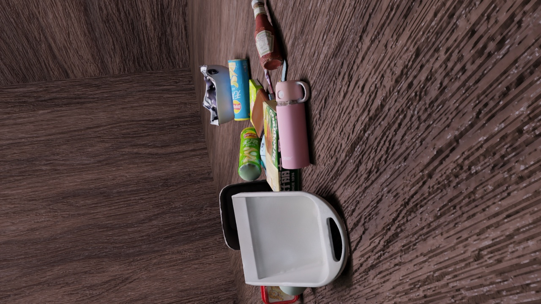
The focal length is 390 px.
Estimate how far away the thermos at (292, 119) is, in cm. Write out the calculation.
Opposite edges: (291, 80), (293, 169)
True size parallel to the image plane ~ 20.2 cm
Size in pixels = sqrt((293 - 291)**2 + (169 - 80)**2) = 89 px
Distance = focal length * true size / size in pixels = 390 * 20.2 / 89 = 88.5 cm
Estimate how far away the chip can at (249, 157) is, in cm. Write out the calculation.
Opposite edges: (249, 126), (249, 181)
True size parallel to the image plane ~ 17.5 cm
Size in pixels = 181 - 126 = 55 px
Distance = focal length * true size / size in pixels = 390 * 17.5 / 55 = 124.1 cm
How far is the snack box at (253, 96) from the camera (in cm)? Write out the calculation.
Opposite edges: (252, 79), (252, 124)
True size parallel to the image plane ~ 15.0 cm
Size in pixels = 124 - 79 = 45 px
Distance = focal length * true size / size in pixels = 390 * 15.0 / 45 = 130.0 cm
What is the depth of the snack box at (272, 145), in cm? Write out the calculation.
Opposite edges: (266, 100), (286, 191)
True size parallel to the image plane ~ 24.1 cm
Size in pixels = sqrt((286 - 266)**2 + (191 - 100)**2) = 93 px
Distance = focal length * true size / size in pixels = 390 * 24.1 / 93 = 101.1 cm
